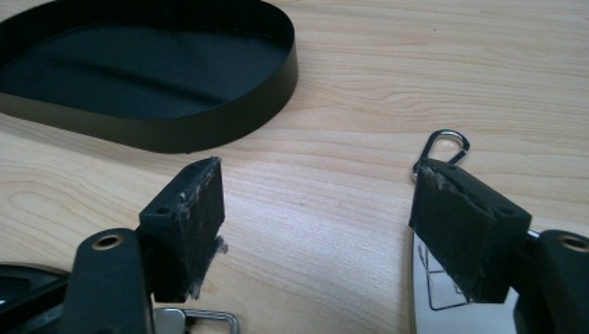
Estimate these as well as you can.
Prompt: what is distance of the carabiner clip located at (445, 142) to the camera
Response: 6.9 inches

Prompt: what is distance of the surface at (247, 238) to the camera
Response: 6.0 inches

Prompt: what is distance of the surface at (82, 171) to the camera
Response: 7.6 inches

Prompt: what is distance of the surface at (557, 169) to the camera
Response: 6.2 inches

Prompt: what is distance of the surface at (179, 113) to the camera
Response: 8.6 inches

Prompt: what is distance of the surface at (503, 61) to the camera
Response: 8.6 inches

